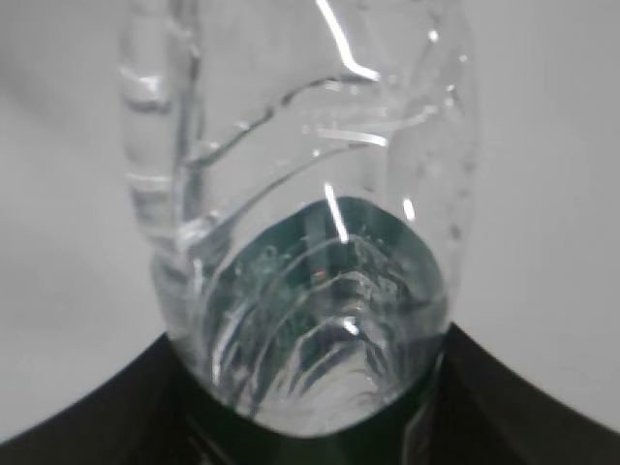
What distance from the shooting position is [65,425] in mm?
68

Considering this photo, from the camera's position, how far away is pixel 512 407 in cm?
7.3

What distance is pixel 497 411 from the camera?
0.071 meters

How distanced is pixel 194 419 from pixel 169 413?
0.054ft

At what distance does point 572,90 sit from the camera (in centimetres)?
31.1

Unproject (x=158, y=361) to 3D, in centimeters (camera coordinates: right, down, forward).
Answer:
(-2.8, 2.7, 8.7)

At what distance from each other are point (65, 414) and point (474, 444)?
0.062m

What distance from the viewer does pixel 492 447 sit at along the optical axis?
2.60 inches

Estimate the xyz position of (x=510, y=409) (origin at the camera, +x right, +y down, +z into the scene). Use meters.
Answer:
(0.030, 0.029, 0.072)

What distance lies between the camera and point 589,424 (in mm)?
68

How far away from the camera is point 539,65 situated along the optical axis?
1.018ft

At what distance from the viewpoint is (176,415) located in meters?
0.083

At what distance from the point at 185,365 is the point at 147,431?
0.020 m

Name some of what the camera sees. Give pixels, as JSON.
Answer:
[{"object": "clear ribbed bottle", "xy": [299, 243]}]
